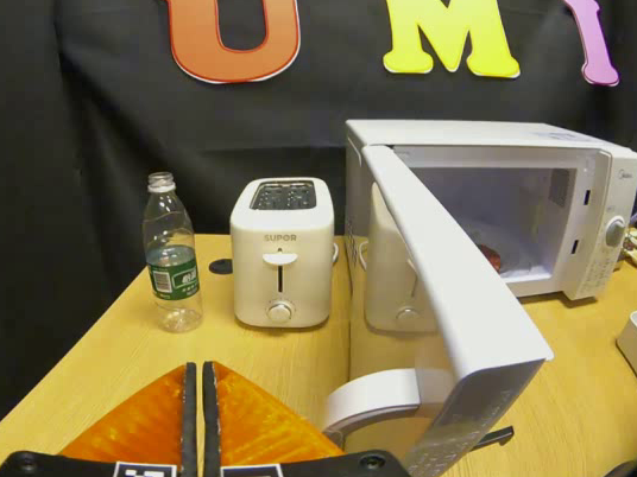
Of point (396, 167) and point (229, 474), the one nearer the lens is point (229, 474).
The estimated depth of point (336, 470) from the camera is 7 cm.
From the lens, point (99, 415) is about 28 cm away.
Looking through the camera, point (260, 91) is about 67 cm away.
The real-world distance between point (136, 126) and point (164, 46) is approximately 19 cm.
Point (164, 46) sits 60 cm from the camera.
